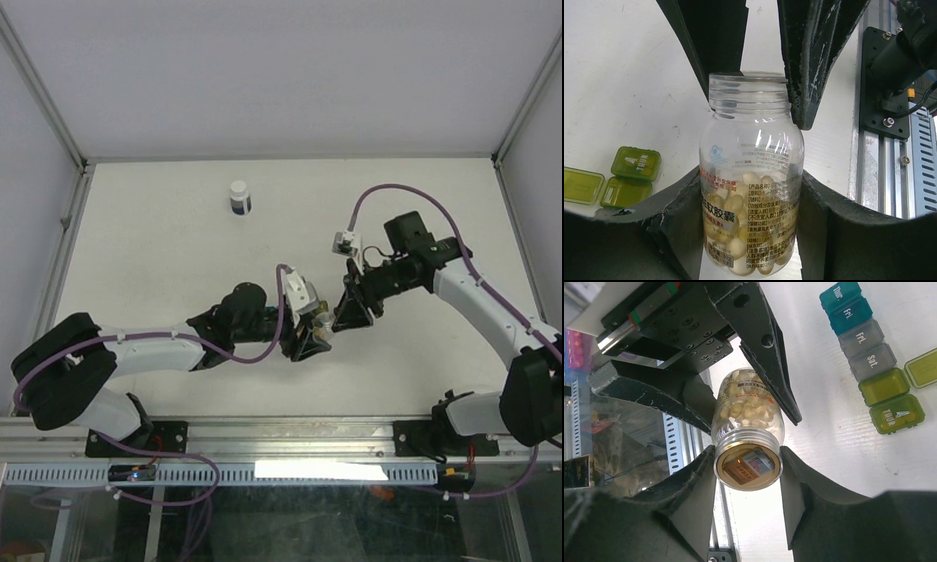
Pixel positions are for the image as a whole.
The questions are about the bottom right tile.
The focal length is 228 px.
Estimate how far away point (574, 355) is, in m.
0.608
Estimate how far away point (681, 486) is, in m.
0.081
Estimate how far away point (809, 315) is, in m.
0.288
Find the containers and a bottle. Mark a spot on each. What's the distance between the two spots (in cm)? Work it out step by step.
Containers: pixel (867, 355), depth ~ 23.0 cm
Bottle: pixel (748, 430), depth ~ 12.6 cm
Difference in the image plane ~ 14.1 cm
Depth difference = 23.0 - 12.6 = 10.4 cm
Total distance = sqrt(difference in the image plane**2 + depth difference**2) = sqrt(14.1**2 + 10.4**2) = 17.5 cm
